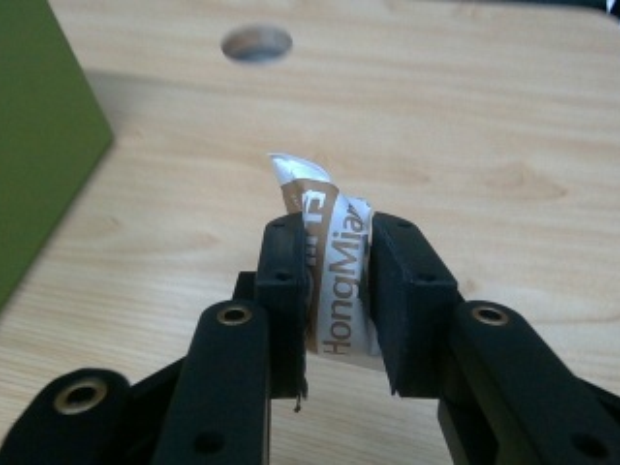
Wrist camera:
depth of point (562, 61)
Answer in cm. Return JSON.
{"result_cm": 27.9}
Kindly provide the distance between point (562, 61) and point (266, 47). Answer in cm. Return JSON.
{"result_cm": 20.0}
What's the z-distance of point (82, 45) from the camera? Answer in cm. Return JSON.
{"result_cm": 29.7}
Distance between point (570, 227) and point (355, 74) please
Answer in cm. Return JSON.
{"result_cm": 15.4}
